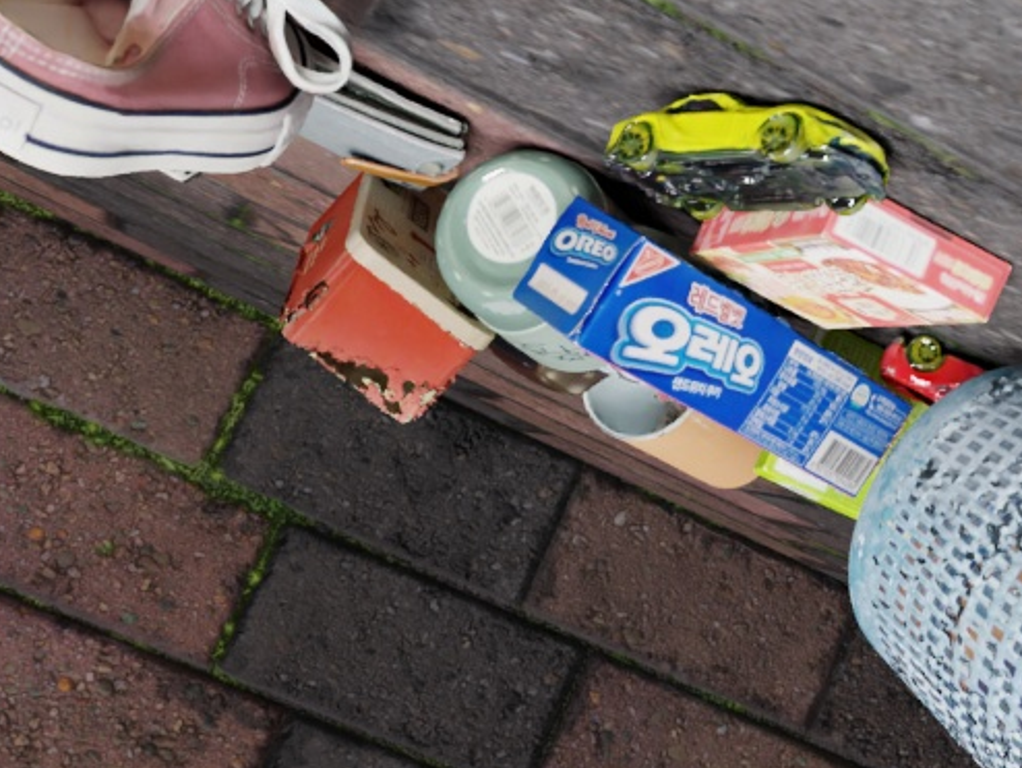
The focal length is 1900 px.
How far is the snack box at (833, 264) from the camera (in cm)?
75.8
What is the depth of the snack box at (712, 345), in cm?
85.3
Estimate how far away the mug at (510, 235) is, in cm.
87.8
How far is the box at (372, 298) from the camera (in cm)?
96.9
